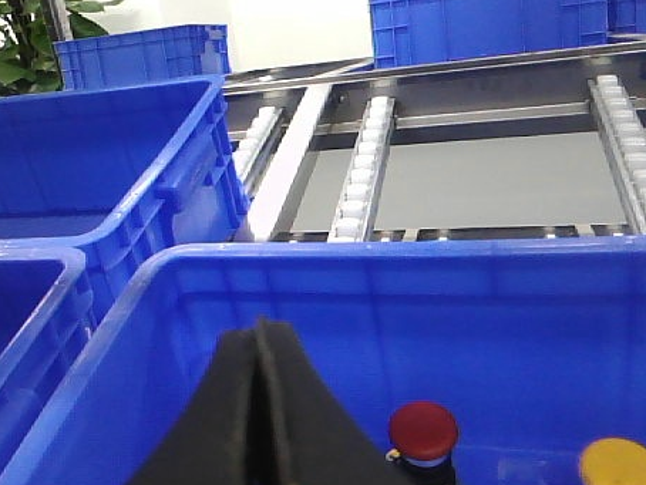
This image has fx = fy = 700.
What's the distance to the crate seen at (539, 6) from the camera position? 51.7 in.
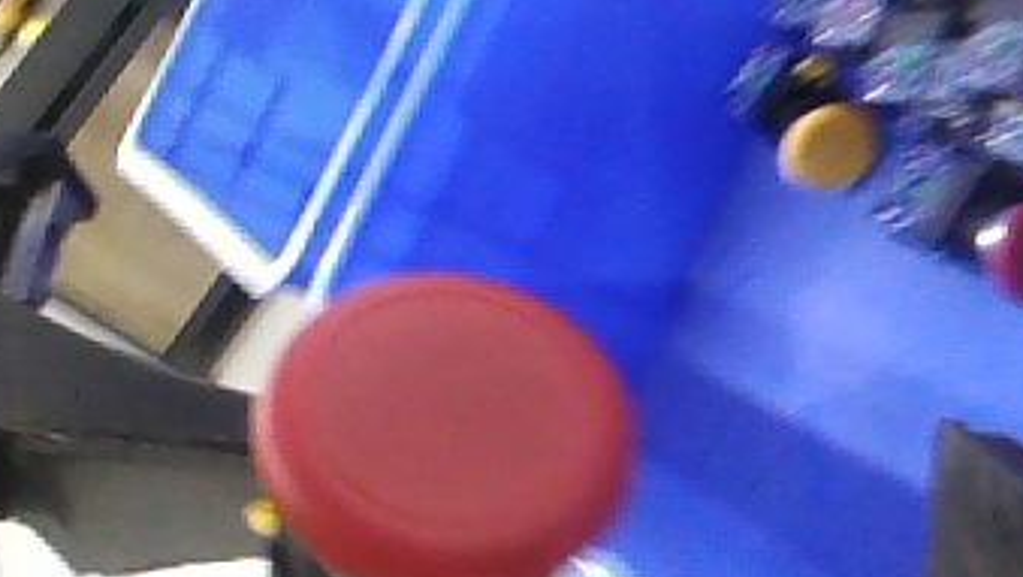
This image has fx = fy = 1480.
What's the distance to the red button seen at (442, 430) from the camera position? 5.8 in.
